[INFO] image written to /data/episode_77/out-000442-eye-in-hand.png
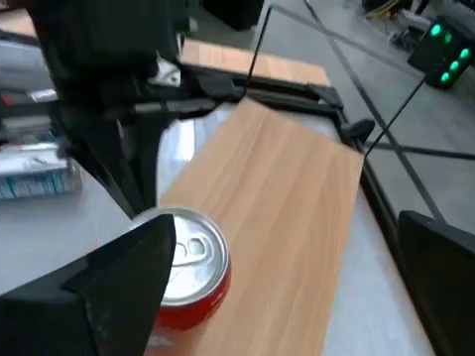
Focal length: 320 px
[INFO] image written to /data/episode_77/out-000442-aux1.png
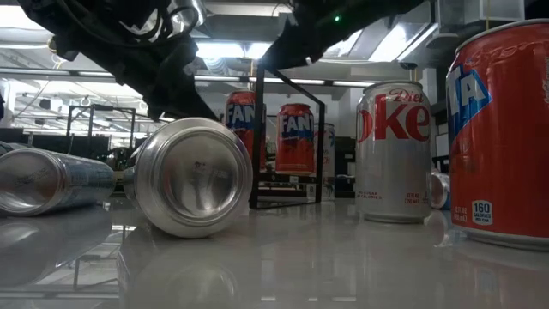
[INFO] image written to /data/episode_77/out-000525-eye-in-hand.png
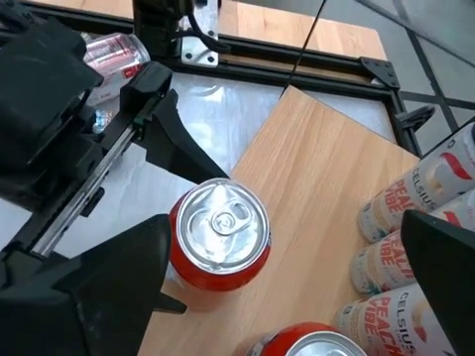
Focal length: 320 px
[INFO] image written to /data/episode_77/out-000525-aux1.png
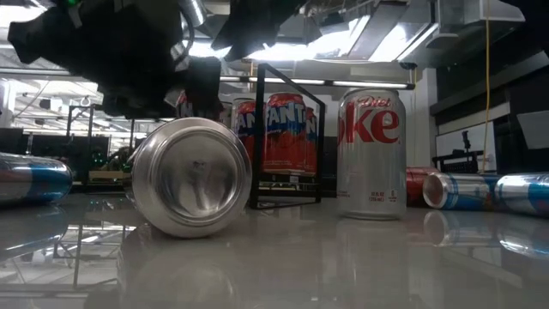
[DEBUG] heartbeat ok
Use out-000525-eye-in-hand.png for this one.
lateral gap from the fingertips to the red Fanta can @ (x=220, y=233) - 29 mm to the left.
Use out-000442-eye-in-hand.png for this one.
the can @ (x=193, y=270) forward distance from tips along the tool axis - 42 mm.
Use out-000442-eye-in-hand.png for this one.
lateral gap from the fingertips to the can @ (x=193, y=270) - 41 mm to the left.
